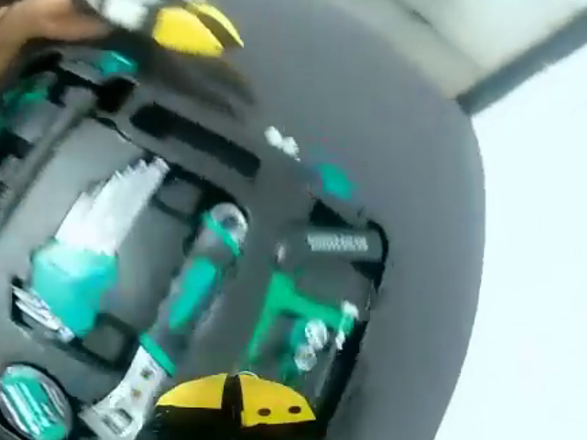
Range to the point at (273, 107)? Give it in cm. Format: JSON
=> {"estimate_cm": 26.8}
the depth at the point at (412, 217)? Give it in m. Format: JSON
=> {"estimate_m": 0.309}
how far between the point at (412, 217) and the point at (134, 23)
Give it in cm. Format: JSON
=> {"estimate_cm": 32.4}
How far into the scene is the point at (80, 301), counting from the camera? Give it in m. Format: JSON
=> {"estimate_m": 0.125}
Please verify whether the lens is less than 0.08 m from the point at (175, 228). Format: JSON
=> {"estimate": false}
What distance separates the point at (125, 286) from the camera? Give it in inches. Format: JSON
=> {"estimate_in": 5.5}
